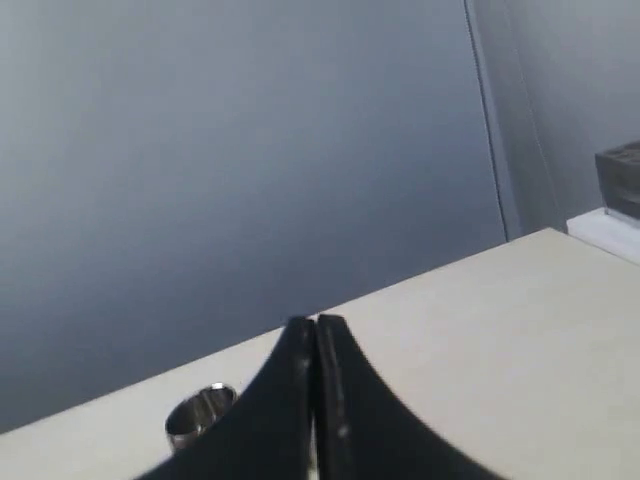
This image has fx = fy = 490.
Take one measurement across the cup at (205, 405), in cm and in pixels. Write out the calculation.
Physical span ≈ 6.9 cm
Edge pixels: (168, 437), (229, 386)
Apparent span = √((229 - 168)² + (437 - 386)²) = 80 px
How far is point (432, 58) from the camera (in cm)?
89.2
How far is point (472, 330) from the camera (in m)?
0.547
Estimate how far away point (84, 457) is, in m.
0.574
